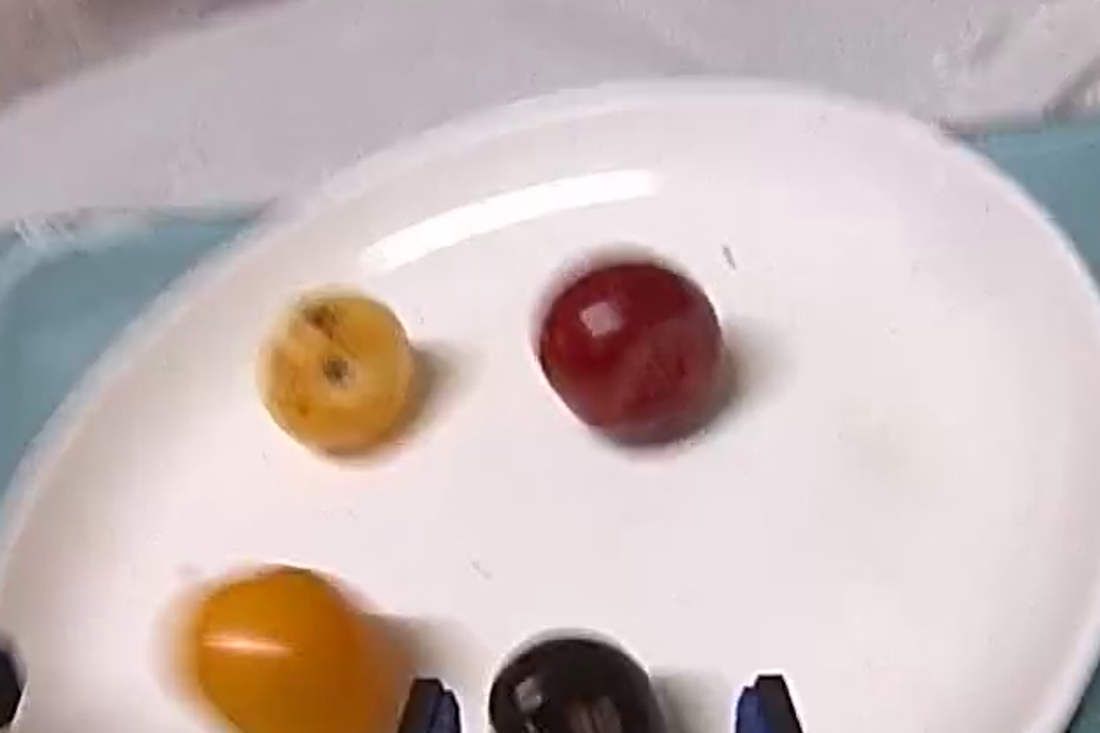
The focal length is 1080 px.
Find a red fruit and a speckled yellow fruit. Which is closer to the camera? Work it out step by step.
Red fruit: pixel (631, 350), depth ~ 21.7 cm
Speckled yellow fruit: pixel (336, 368), depth ~ 24.9 cm
Comparison: 21.7 < 24.9
Answer: red fruit
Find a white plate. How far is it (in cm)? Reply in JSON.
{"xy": [974, 417], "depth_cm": 20.3}
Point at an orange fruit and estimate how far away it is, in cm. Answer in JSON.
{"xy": [289, 667], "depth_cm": 17.8}
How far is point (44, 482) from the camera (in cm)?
25.7
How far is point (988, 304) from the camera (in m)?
0.211
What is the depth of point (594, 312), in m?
0.219
